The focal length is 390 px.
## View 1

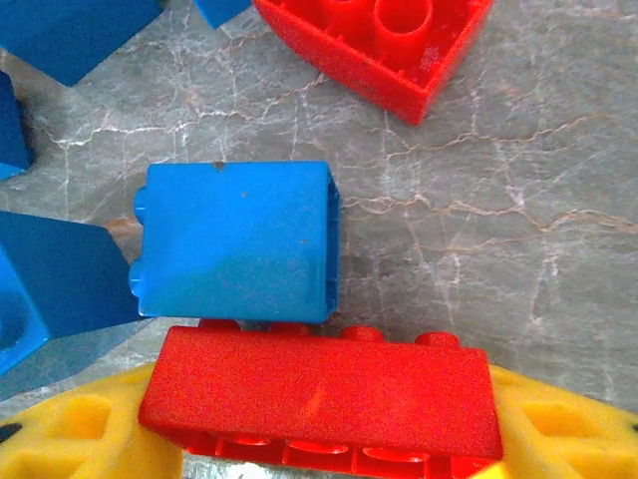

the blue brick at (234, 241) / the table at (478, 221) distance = 0.06 m
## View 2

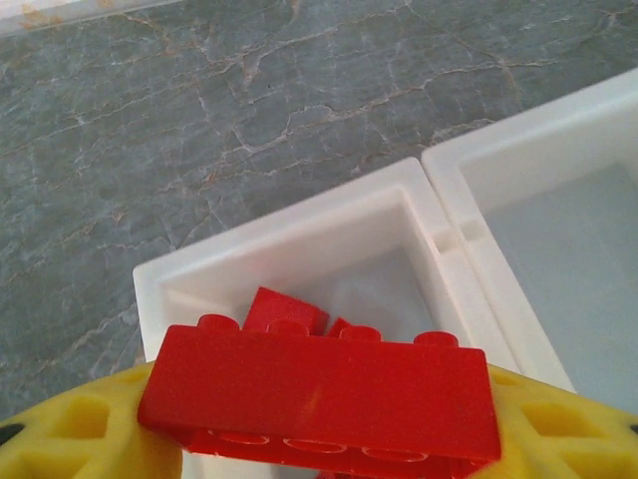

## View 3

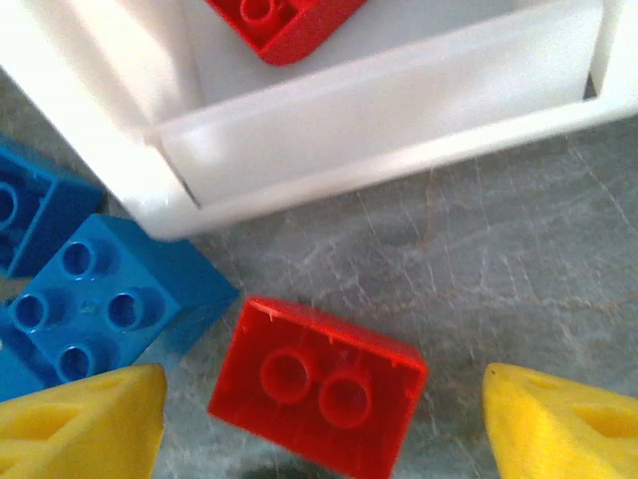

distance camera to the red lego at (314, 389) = 0.10 m
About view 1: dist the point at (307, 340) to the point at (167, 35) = 0.10 m
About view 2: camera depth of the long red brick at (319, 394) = 0.07 m
